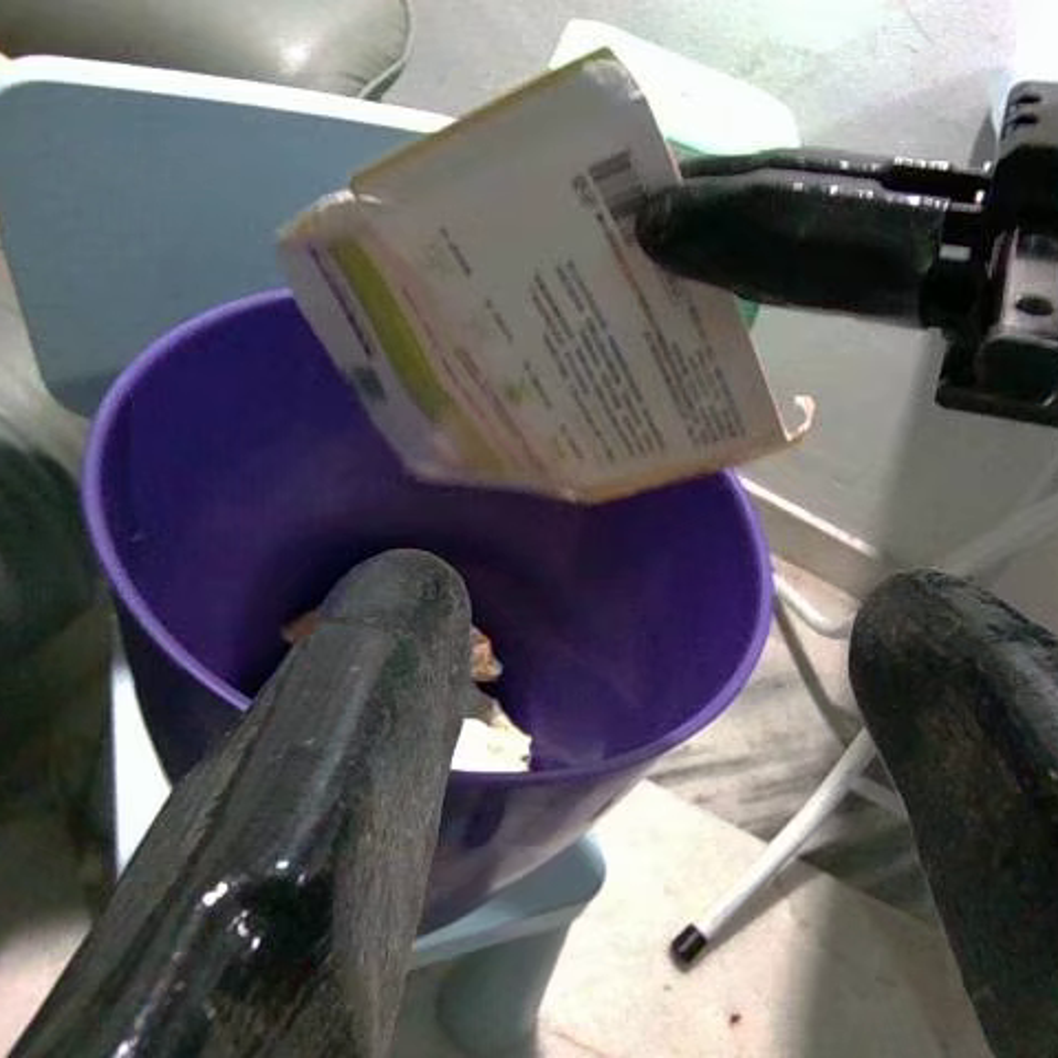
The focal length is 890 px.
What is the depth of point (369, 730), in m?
0.066
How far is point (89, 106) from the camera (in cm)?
40.6
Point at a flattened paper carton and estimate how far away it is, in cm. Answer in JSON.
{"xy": [541, 342], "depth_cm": 24.6}
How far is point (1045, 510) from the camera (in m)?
0.878
